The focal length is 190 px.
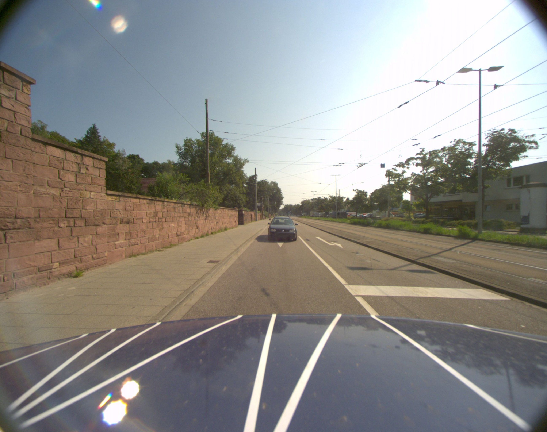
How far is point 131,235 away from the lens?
19.7 feet

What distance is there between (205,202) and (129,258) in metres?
6.02

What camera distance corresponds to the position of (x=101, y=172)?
4.98 m

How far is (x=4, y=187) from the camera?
3189 millimetres

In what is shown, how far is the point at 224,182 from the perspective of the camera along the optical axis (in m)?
49.1

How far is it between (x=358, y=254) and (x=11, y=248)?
980 centimetres

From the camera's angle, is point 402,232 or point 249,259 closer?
point 249,259

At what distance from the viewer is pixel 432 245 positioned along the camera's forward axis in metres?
10.4

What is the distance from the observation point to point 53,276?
3.93 m

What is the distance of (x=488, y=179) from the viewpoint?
21.6m

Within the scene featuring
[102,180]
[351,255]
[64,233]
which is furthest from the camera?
[351,255]

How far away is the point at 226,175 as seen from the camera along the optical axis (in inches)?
1721

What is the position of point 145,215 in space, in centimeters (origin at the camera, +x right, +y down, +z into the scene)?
(-448, -11, 666)

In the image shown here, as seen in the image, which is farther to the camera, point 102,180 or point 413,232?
point 413,232

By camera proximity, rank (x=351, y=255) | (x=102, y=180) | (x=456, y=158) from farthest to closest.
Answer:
(x=456, y=158), (x=351, y=255), (x=102, y=180)

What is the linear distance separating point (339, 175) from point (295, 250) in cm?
3676

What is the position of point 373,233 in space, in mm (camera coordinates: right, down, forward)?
(8552, 1325, 16655)

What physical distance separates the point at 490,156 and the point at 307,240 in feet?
84.9

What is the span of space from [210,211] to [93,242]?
26.9ft

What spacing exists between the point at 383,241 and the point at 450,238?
4.91 metres

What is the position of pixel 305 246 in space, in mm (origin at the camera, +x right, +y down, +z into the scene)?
(1662, 1534, 10439)

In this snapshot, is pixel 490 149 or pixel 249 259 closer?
pixel 249 259

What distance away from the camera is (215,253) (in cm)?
749
